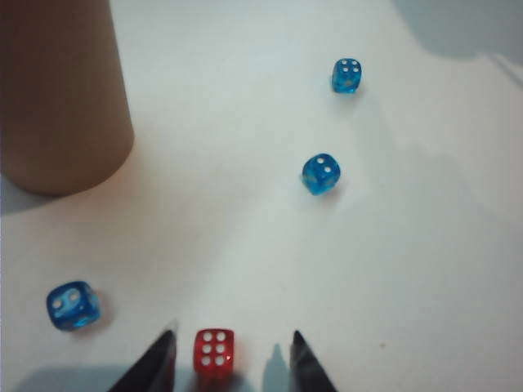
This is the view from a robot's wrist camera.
From the camera's view, the nearby blue die located at [74, 305] is located, with respect to the hand, on the left.
The red die located at [214, 352], compared to the nearby blue die located at [74, 305], appears on the right side in the image.
best vertical move in the frame to get away from the red die located at [214, 352]: up
